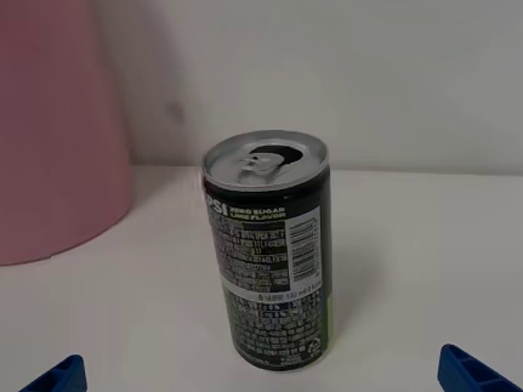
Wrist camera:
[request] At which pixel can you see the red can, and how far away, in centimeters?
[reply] I can't see the red can here.
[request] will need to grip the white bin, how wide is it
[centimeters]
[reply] No white bin in view, so I can't say.
[request] Point to the can.
[reply] 266,253
